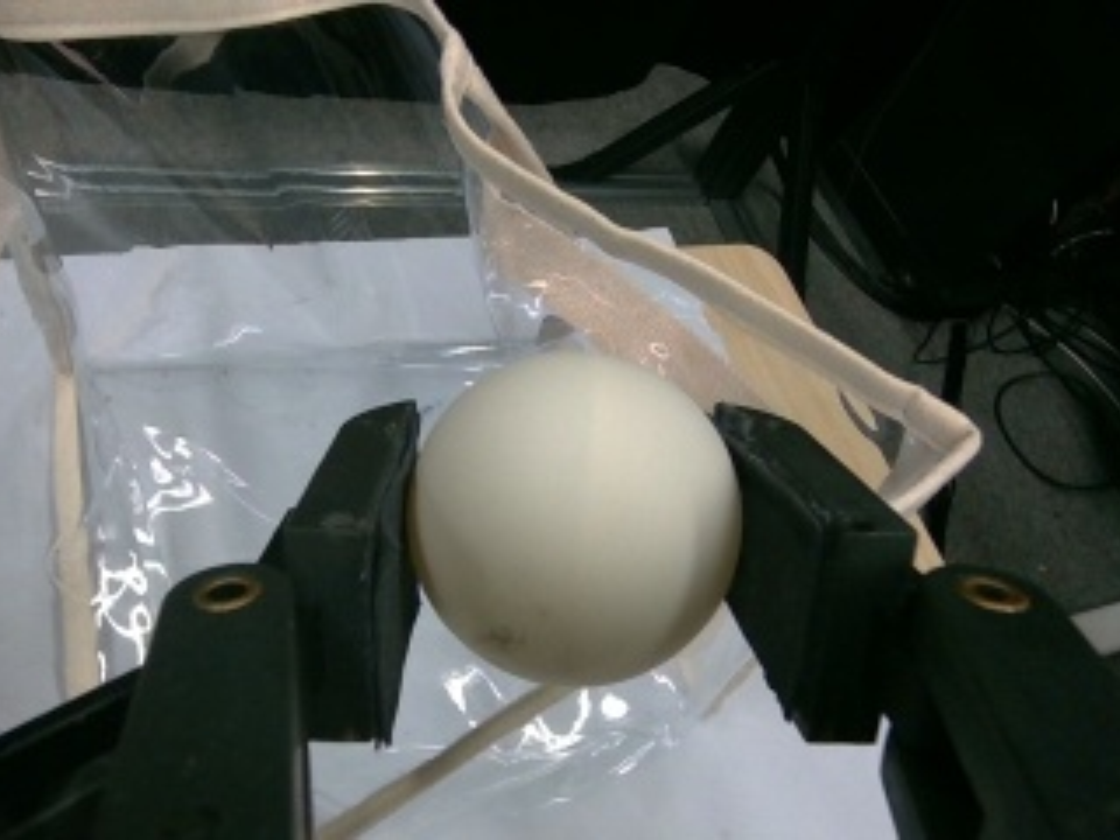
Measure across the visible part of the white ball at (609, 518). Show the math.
Physical size ≈ 3.7 cm
Edge pixels: (414, 518), (740, 518)
Size in the image = 740 - 414 = 326 px
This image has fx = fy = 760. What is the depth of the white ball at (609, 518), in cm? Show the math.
Depth = focal length * physical size / size in the image = 760 * 3.7 / 326 = 8.6 cm
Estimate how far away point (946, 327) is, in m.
1.465
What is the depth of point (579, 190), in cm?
136.1
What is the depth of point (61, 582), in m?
0.292
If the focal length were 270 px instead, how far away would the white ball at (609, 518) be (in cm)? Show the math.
Depth = focal length * physical size / size in the image = 270 * 3.7 / 326 = 3.1 cm
